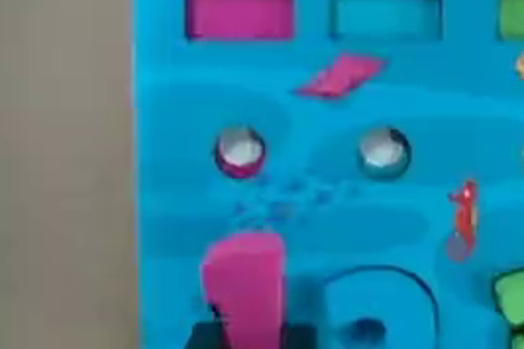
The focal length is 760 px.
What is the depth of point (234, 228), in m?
0.178
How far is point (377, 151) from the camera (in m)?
0.178
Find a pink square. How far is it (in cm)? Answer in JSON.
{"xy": [226, 8], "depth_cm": 17.5}
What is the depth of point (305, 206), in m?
0.177
